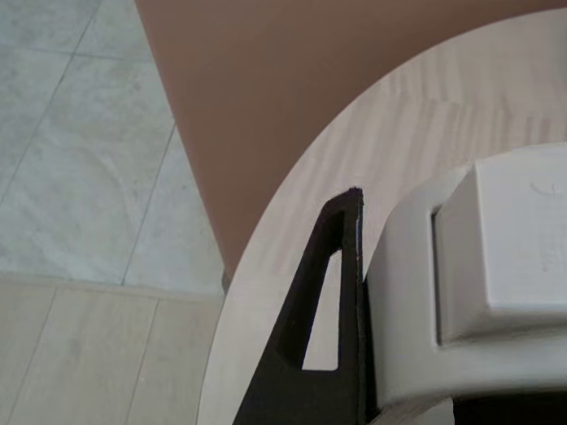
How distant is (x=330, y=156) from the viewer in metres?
0.307

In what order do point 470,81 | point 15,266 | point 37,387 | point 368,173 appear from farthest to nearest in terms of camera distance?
point 15,266, point 37,387, point 470,81, point 368,173

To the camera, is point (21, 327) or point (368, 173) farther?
point (21, 327)

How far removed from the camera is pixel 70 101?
4.504 ft

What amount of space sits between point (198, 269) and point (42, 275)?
0.304 metres

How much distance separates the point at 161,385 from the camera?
3.298ft

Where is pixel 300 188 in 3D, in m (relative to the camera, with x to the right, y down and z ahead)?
(0.010, -0.014, 0.297)

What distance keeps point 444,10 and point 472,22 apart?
26mm

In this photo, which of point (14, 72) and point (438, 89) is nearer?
point (438, 89)

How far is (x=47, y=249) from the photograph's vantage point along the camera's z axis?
3.798 ft

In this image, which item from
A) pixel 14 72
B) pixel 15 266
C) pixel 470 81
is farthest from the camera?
pixel 14 72

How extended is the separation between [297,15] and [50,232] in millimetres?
896

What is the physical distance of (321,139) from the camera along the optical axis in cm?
31.5

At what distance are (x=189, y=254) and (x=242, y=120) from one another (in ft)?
1.949

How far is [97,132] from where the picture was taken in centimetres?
131.8

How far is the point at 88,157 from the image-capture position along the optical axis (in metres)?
1.281

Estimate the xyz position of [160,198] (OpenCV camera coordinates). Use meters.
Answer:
(-0.264, -0.029, 1.216)

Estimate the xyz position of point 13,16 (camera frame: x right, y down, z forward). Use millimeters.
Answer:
(-705, -517, 1535)

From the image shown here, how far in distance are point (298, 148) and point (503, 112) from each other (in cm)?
32.3

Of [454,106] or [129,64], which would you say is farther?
[129,64]

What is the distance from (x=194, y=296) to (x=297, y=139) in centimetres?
58.2

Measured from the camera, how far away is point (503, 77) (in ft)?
1.104

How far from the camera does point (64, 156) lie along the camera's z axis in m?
1.283
